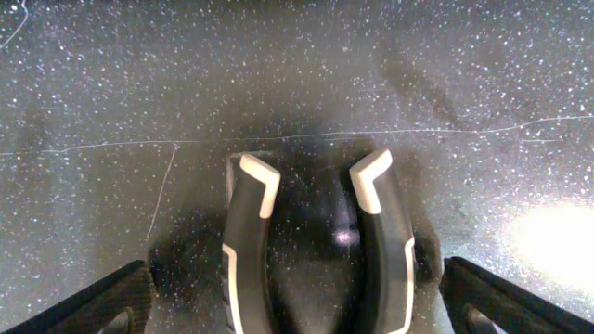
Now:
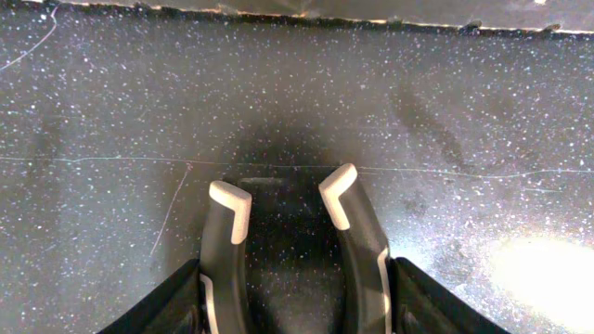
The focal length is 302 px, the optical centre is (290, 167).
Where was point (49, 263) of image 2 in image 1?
[49, 255]
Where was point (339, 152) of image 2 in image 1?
[327, 119]
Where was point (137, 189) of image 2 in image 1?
[127, 174]
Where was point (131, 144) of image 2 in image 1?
[116, 129]
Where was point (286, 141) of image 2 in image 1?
[271, 112]
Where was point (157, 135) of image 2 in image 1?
[141, 118]
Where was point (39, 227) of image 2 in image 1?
[35, 220]
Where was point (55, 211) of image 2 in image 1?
[48, 202]
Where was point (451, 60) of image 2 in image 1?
[436, 13]
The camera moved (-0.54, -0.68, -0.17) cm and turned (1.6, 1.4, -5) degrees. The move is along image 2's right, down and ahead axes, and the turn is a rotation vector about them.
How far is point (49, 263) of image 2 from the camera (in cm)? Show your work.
Same point in image 1: (49, 255)
Lens distortion: small
Without the rotation = (49, 255) rotated by (-1.6, -1.4, 5) degrees = (27, 244)
Disparity in x = 27 - 49 = -22 px
Pixels from centre = 27 - 290 = -263 px
Depth = (focal length · move right - pixels from centre · move ahead) / disparity = (302 · (-0.54) - (-263) · (-0.17)) / (-22) = (-163.08 - 44.71) / (-22) = -207.79 / (-22) = 9.4 cm
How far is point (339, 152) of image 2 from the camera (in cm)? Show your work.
Same point in image 1: (327, 119)
Lens distortion: small
Without the rotation = (327, 119) rotated by (-1.6, -1.4, 5) degrees = (323, 131)
Disparity in y = 131 - 152 = -21 px
Pixels from centre = 131 - 167 = -36 px
Depth = (focal length · move down - pixels from centre · move ahead) / disparity = (302 · (-0.68) - (-36) · (-0.17)) / (-21) = (-205.36 - 6.12) / (-21) = -211.48 / (-21) = 10.1 cm
